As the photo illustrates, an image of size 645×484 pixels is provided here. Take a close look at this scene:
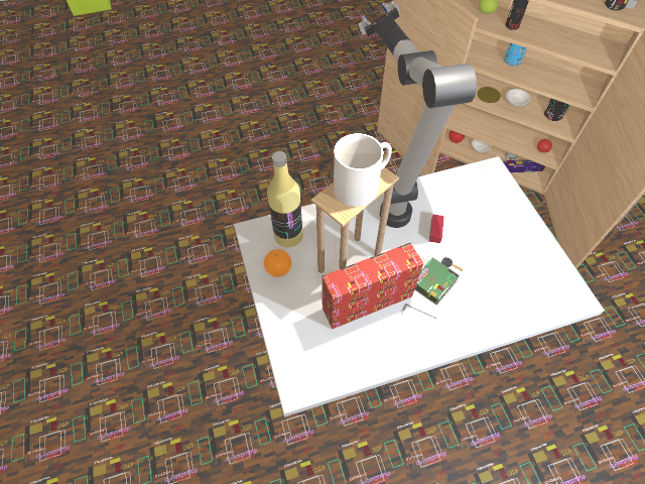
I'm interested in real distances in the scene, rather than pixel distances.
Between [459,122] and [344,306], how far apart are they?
1567 millimetres

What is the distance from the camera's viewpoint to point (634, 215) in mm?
2239

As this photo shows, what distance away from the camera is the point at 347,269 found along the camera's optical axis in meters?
1.029

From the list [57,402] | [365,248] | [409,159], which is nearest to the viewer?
[409,159]

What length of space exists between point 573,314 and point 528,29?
1228 mm

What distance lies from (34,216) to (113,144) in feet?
1.714

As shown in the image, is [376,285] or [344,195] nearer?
[344,195]

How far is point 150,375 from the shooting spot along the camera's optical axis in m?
1.848

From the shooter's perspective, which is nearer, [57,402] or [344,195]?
[344,195]

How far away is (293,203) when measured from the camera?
1.108 m

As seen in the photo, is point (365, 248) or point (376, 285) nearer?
point (376, 285)

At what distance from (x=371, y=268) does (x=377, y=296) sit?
0.087 m

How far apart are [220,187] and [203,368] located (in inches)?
35.18

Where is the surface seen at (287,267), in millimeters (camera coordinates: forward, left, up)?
(1169, 84, -62)

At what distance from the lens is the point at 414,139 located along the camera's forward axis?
0.964 metres

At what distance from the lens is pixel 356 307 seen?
1079 millimetres

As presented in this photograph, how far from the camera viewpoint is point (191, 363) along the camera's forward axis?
187.3 cm

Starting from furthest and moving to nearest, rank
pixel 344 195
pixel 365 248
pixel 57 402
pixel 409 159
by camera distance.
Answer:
pixel 57 402
pixel 365 248
pixel 409 159
pixel 344 195

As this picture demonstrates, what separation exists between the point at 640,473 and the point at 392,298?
4.107 ft

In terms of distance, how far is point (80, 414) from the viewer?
177.1 centimetres

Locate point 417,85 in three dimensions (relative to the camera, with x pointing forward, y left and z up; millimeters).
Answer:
(2053, -404, 665)

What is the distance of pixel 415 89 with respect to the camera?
2078 mm

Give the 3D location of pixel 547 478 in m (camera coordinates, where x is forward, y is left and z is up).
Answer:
(1.650, -0.768, -0.806)
